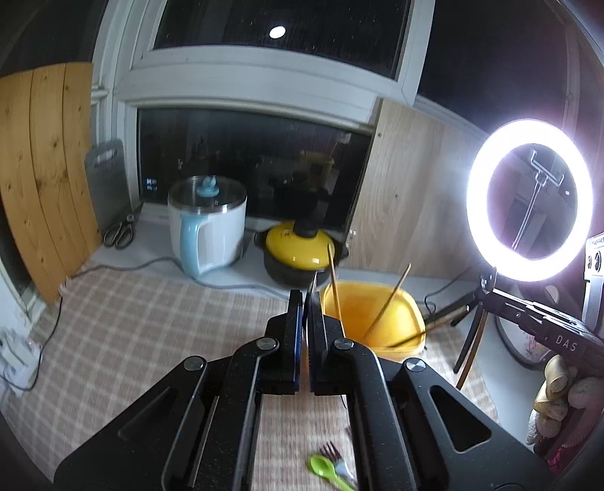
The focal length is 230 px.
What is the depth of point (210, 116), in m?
0.476
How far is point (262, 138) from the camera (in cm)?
51.9
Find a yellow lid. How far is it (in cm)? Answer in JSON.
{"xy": [292, 249], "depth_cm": 43.7}
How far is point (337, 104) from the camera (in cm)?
42.5
